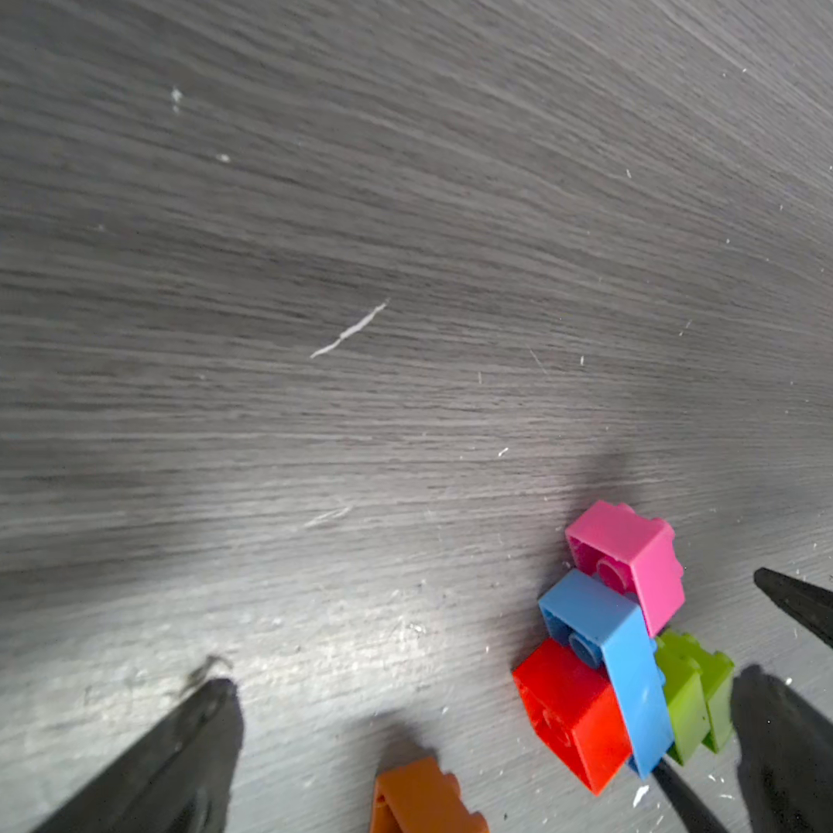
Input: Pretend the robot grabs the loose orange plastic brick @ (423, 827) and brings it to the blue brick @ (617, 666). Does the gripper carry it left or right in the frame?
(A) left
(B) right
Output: B
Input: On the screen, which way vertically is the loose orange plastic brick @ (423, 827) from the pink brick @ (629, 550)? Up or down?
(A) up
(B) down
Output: B
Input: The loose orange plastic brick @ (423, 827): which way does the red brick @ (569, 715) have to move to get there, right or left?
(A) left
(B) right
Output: A
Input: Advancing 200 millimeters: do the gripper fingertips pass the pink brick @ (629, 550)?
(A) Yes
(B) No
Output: A
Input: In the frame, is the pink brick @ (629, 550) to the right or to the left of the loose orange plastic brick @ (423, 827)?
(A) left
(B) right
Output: B
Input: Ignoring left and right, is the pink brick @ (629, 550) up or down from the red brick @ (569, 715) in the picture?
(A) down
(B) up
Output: B
